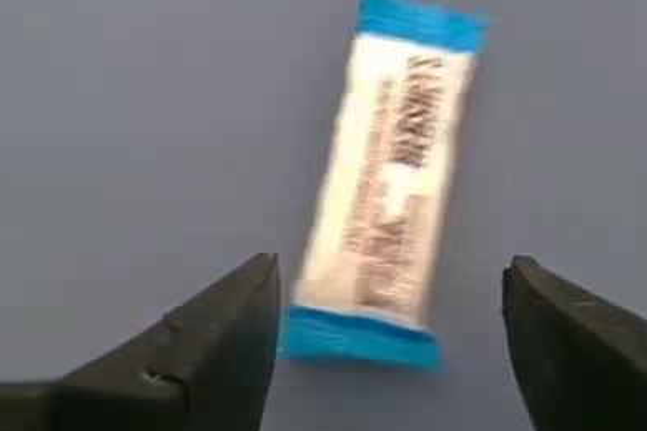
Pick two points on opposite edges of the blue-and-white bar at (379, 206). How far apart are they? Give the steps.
Real size ≈ 9.1 cm
Endpoints: (357, 358), (409, 2)
Size in the image = √((409 − 357)² + (358 − 2)²) = 360 px
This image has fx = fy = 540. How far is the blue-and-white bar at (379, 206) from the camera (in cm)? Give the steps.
Depth = focal length × real size / size in the image = 540 × 9.1 / 360 = 13.7 cm
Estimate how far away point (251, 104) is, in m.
0.148
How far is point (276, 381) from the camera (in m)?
0.122
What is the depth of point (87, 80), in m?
0.149
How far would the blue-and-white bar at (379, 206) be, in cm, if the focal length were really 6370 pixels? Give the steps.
Depth = focal length × real size / size in the image = 6370 × 9.1 / 360 = 161.0 cm
